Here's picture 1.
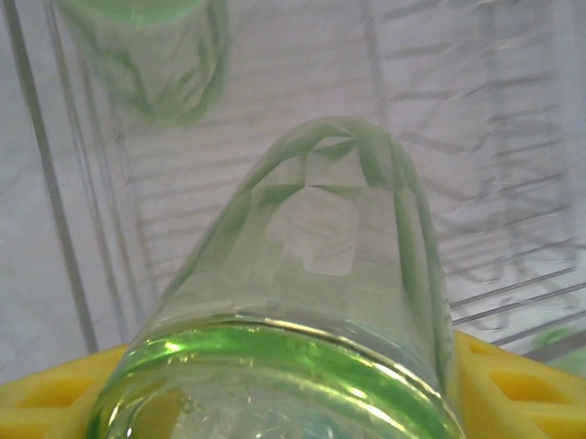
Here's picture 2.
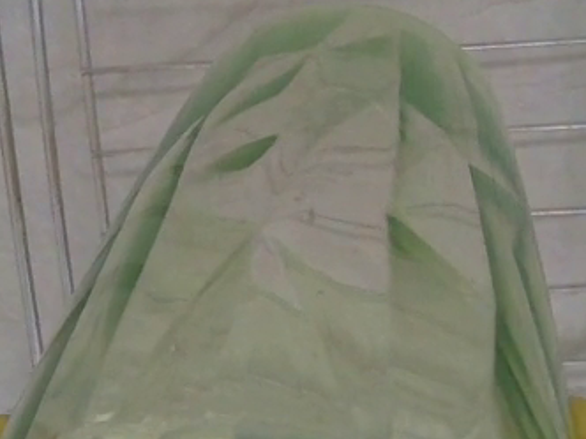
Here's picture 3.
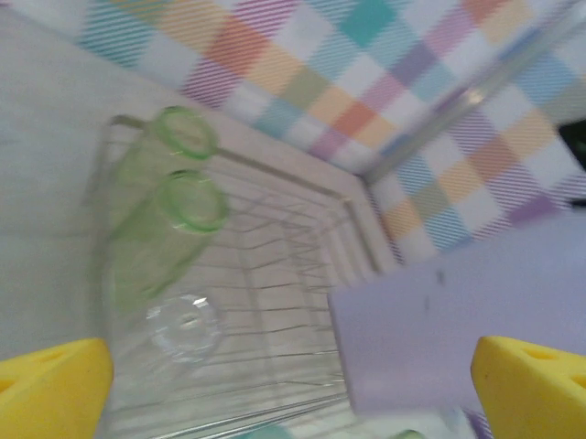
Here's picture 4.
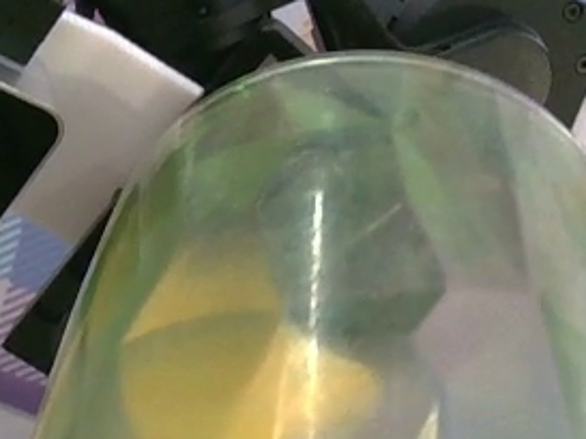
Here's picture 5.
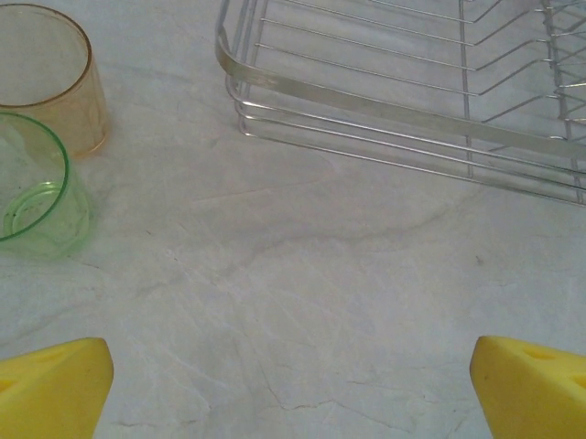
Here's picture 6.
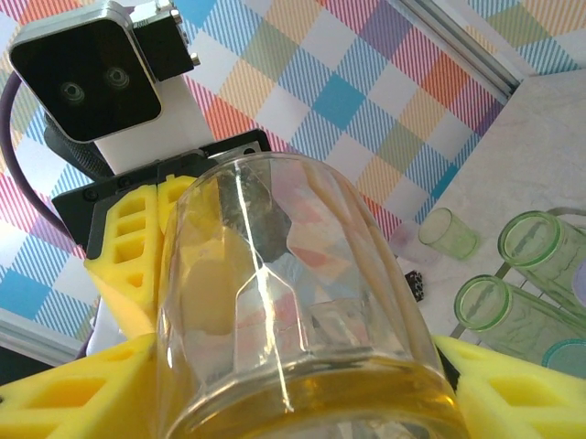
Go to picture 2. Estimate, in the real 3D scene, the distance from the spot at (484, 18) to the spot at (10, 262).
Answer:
My estimate is 210 mm.
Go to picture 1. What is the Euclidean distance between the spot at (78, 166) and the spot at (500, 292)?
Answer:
Looks like 383 mm.
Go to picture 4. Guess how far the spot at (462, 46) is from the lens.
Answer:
Depth: 248 mm.
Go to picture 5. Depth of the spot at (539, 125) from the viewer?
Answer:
About 368 mm.
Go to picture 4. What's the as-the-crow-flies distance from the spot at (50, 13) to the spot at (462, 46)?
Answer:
Around 122 mm, point to point.
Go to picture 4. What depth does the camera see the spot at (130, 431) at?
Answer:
I'd say 64 mm.
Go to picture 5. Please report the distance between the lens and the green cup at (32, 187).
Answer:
The depth is 245 mm.
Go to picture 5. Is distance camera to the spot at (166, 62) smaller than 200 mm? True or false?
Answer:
false
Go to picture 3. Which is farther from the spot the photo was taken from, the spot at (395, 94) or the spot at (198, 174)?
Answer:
That's the spot at (395, 94).
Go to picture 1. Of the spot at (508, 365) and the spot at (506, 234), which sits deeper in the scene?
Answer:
It's the spot at (506, 234).
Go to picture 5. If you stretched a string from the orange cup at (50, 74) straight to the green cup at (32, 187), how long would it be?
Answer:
About 78 mm apart.
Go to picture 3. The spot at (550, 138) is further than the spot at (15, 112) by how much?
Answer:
360 mm.
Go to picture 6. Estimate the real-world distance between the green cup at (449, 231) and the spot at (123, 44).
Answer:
About 571 mm.
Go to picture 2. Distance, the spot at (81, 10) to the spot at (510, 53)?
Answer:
Just about 164 mm.
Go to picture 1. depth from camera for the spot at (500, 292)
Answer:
Estimated at 345 mm.
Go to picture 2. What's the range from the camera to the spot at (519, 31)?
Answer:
Roughly 263 mm from the viewpoint.
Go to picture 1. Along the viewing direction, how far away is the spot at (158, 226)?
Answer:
Depth: 271 mm.
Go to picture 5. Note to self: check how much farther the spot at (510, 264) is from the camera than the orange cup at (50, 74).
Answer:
Close to 66 mm.
